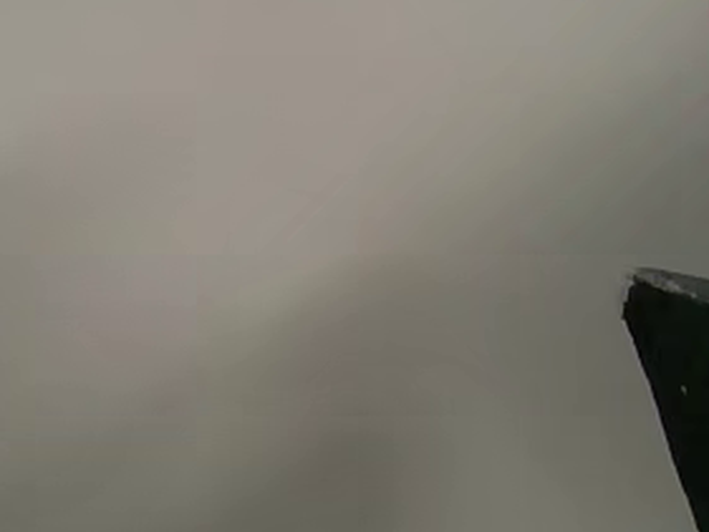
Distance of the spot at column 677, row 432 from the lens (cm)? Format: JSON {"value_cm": 10.0}
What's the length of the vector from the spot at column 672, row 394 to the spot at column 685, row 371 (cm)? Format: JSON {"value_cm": 0.3}
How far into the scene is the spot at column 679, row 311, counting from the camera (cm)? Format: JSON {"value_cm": 9.9}
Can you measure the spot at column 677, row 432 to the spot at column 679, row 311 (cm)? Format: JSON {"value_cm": 1.1}
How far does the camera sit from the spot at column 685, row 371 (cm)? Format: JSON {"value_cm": 9.8}
